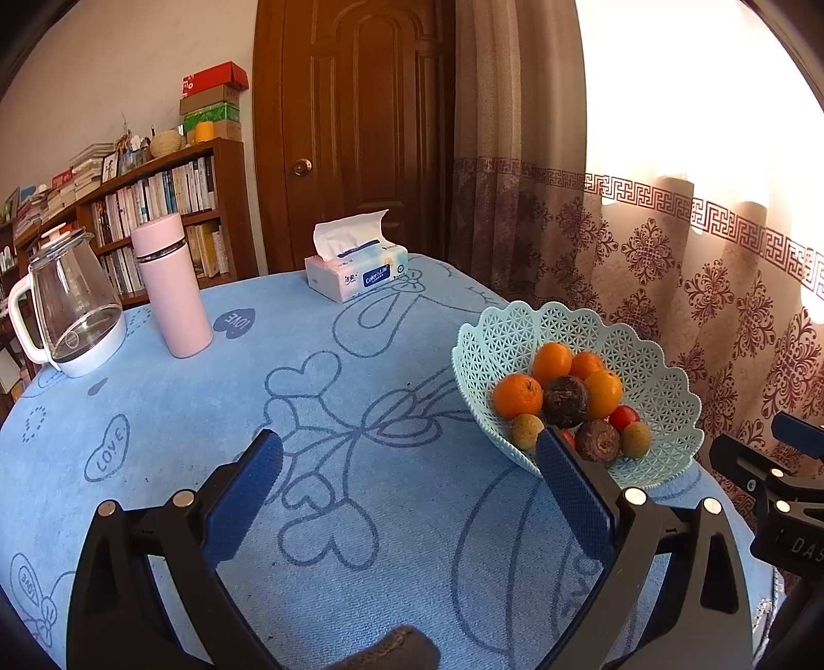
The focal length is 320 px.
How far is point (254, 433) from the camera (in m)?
0.223
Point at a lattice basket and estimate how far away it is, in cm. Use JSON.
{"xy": [504, 340], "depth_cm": 28.2}
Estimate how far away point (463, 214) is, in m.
0.982
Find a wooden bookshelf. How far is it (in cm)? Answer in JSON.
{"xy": [230, 168], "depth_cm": 89.8}
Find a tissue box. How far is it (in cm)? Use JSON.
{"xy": [370, 266], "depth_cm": 41.6}
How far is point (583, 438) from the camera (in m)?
0.188
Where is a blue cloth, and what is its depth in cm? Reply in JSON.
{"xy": [393, 515], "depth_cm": 17.2}
